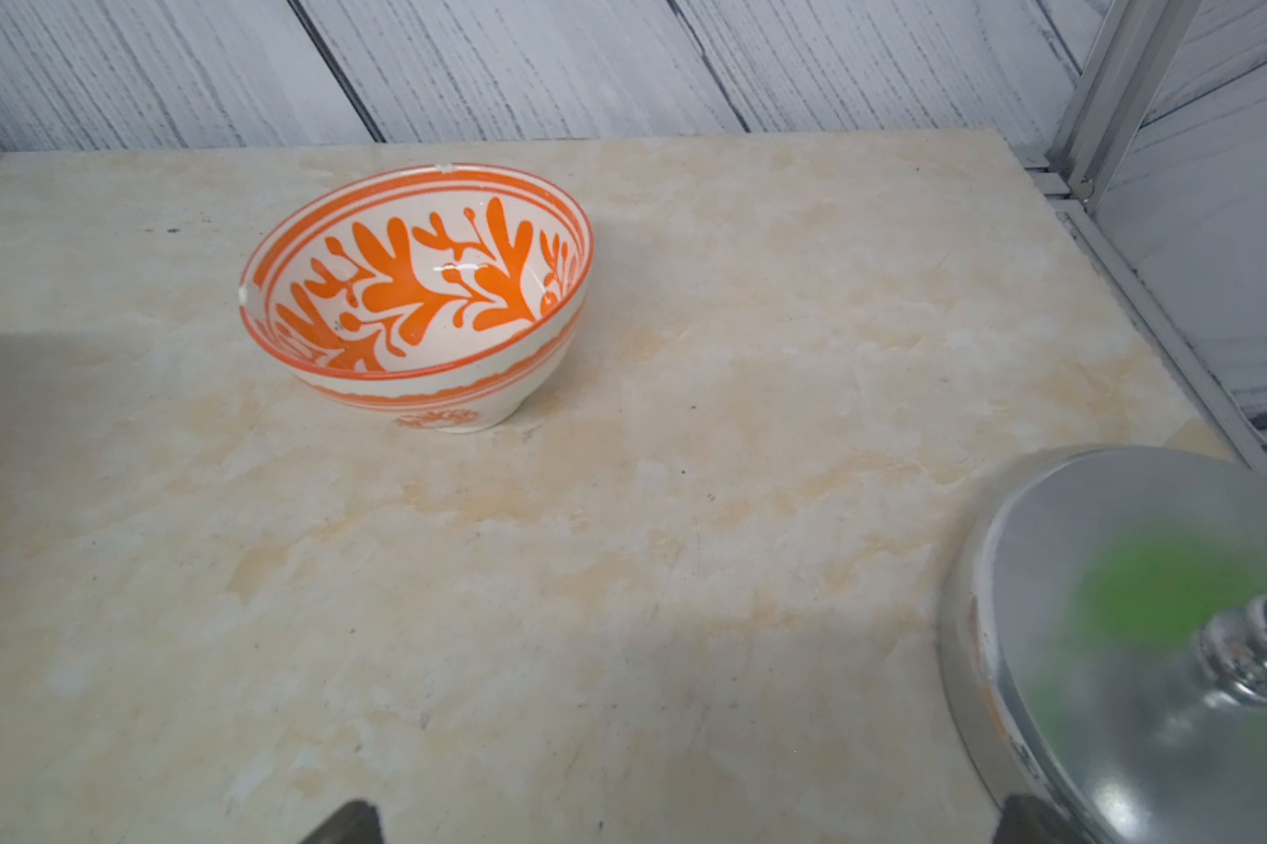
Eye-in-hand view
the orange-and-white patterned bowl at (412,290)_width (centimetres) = 11.3
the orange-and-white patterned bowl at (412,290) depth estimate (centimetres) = 25.1
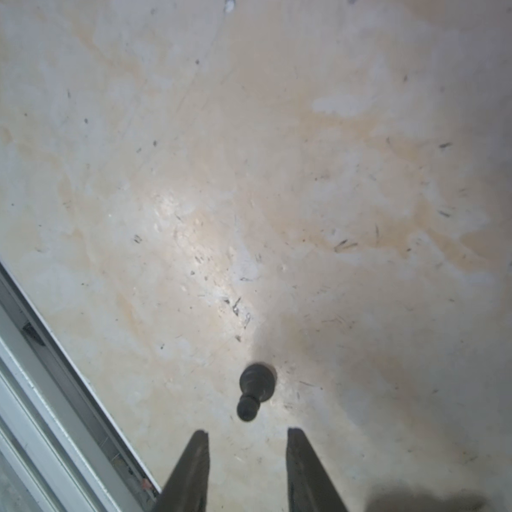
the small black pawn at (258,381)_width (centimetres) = 1.3
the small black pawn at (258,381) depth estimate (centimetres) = 11.8
